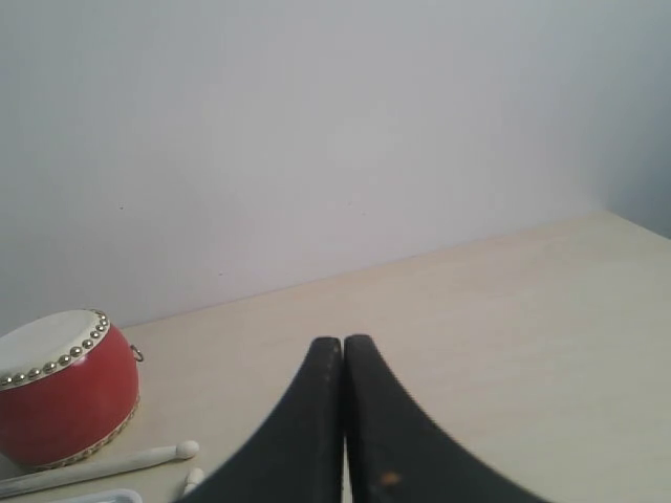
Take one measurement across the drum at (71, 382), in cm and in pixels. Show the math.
True size ≈ 13.9 cm
Edges: (71, 310), (71, 462)
Apparent size = 462 − 310 = 152 px
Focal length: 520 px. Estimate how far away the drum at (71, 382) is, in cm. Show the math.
Depth = focal length × true size ÷ apparent size = 520 × 13.9 ÷ 152 = 47.6 cm
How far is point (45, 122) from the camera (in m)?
0.583
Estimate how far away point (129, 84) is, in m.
0.576
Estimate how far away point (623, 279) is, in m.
0.555
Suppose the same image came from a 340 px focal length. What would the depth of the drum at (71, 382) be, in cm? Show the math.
Depth = focal length × true size ÷ apparent size = 340 × 13.9 ÷ 152 = 31.1 cm
